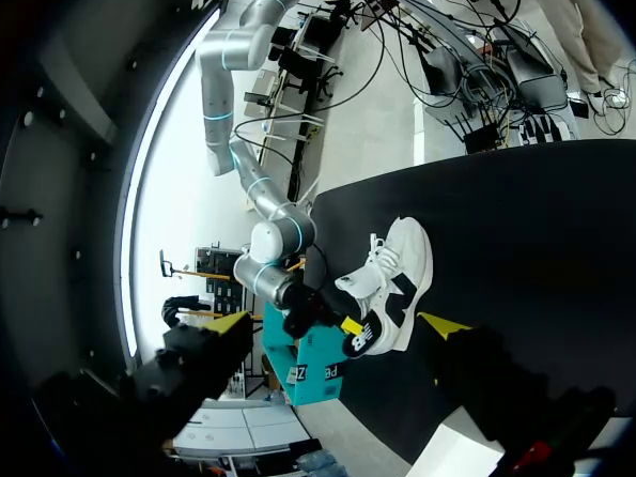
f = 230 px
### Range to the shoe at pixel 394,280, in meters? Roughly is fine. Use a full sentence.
The shoe at pixel 394,280 lies at roughly 0.39 meters from the camera.

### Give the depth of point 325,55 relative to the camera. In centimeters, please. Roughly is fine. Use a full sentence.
In camera coordinates, point 325,55 has a depth of 327 centimeters.

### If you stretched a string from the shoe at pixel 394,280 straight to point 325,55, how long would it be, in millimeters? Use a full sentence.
The straight-line distance between the shoe at pixel 394,280 and point 325,55 is 4610 millimeters.

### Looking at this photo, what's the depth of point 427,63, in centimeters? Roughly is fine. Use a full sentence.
Point 427,63 lies at roughly 78 centimeters from the camera.

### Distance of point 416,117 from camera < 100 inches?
Yes.

